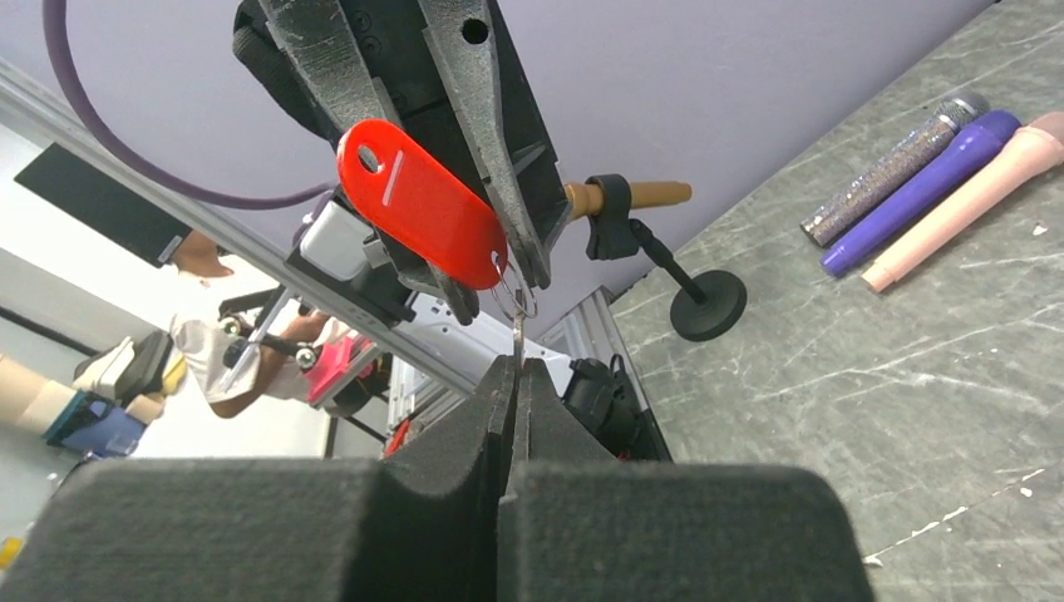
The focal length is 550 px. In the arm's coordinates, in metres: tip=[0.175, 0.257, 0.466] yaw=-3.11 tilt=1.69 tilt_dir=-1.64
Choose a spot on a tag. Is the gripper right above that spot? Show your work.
Tag: at (415, 201)
Going straight down, the gripper lands: below the image
Gap right in the image ≈ 0.005 m
Gap up in the image ≈ 0.022 m
Image right, in the arm's axes = (cos(yaw), sin(yaw)) = (cos(-3.11), sin(-3.11)) = (-1.000, -0.032)
Image up, in the arm's axes = (-sin(yaw), cos(yaw)) = (0.032, -1.000)
Move = gap right × image right + gap up × image up = 0.005 × (-1.000, -0.032) + 0.022 × (0.032, -1.000) = (-0.004, -0.022) m
New position = tip + move = (0.175, 0.257) + (-0.004, -0.022) = (0.171, 0.235) m
Distance to move = √((-0.004)² + (-0.022)²) = 0.022 m
Lined up (within 0.02 m)? 0.022 ≥ 0.02, so no
